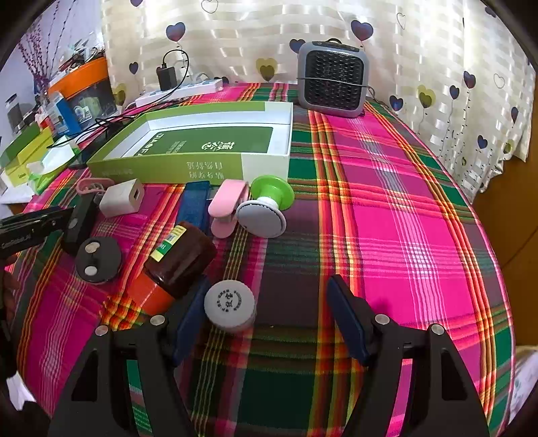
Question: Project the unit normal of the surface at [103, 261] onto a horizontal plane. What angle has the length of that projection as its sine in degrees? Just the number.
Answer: 29

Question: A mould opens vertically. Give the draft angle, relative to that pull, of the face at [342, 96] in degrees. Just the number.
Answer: 5

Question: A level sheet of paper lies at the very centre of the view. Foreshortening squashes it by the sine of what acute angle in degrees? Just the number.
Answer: 48

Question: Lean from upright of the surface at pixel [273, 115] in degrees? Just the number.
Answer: 5

